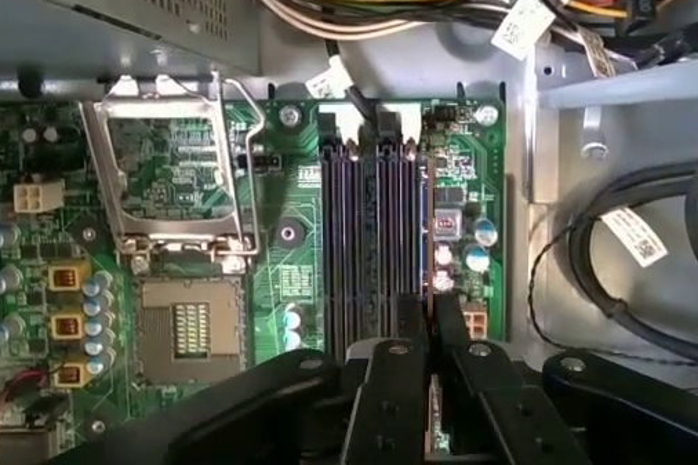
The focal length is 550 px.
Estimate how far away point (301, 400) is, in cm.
10.0
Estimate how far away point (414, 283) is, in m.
0.199
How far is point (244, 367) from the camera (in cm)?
20.7
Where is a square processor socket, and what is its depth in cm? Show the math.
Pixel: (191, 331)
Opposite edges: (138, 331), (243, 331)
Size in pixels = 243 - 138 = 105 px
True size ≈ 4.0 cm
Distance = focal length * true size / size in pixels = 550 * 4.0 / 105 = 21.0 cm
